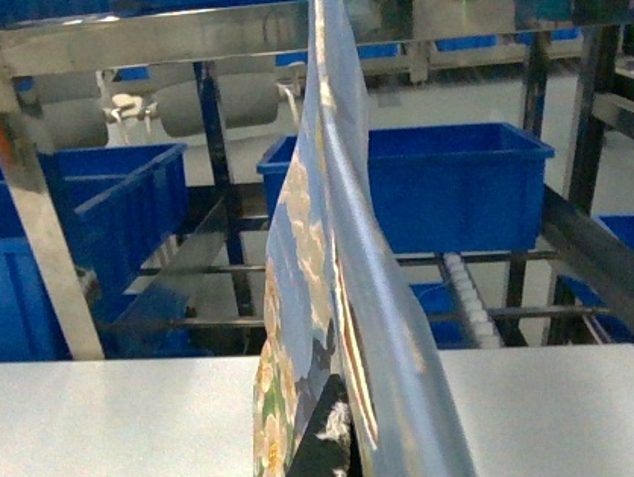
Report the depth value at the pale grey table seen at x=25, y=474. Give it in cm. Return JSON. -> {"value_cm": 52.2}
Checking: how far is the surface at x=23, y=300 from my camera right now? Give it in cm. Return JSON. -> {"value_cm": 69.1}
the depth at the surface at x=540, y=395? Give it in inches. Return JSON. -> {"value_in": 21.8}
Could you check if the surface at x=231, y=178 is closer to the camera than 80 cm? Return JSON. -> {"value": false}
